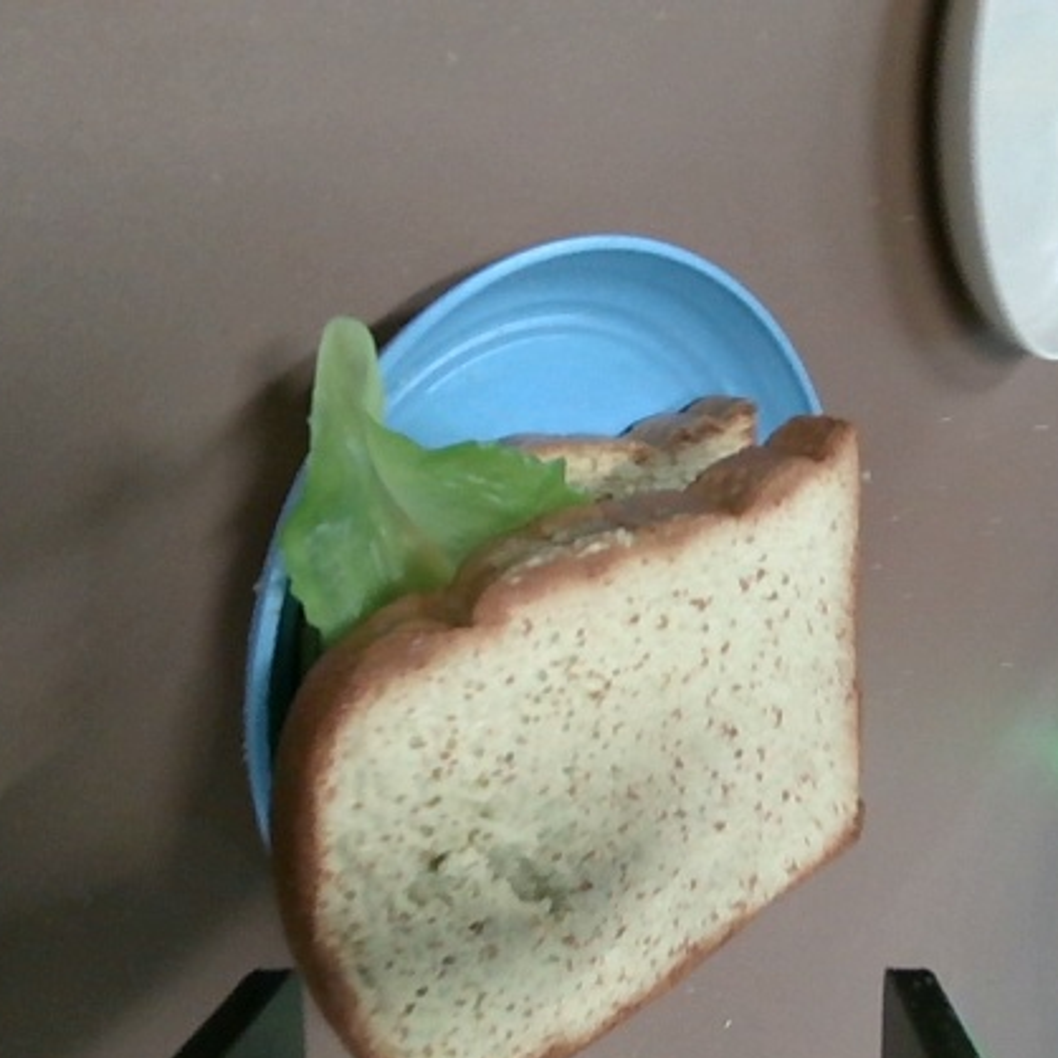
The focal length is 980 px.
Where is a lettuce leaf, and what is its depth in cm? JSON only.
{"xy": [388, 517], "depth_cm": 16.7}
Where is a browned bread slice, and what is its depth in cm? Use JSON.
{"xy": [568, 760], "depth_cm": 18.6}
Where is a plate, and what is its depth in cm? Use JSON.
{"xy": [585, 335], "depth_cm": 24.5}
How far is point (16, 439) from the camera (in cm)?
16.4
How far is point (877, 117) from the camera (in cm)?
33.7
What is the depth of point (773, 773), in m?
0.231
